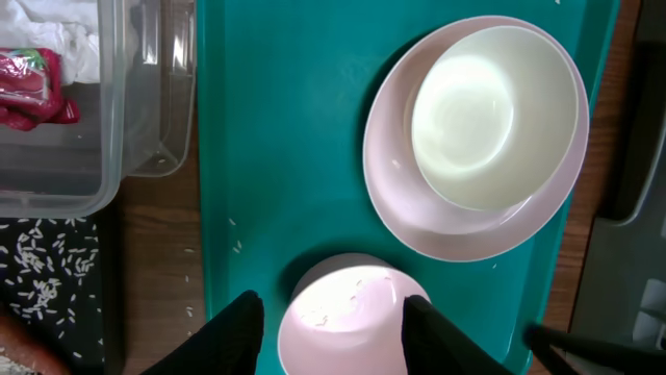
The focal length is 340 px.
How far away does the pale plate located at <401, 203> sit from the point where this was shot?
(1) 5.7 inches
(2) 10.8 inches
2
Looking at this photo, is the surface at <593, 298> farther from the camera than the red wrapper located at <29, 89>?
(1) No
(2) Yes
2
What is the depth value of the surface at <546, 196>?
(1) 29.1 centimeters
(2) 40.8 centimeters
1
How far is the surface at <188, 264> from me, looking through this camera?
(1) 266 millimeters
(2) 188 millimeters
1
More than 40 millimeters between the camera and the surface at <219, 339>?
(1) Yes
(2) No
1
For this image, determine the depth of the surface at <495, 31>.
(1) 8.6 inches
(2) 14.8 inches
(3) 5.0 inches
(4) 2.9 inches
1
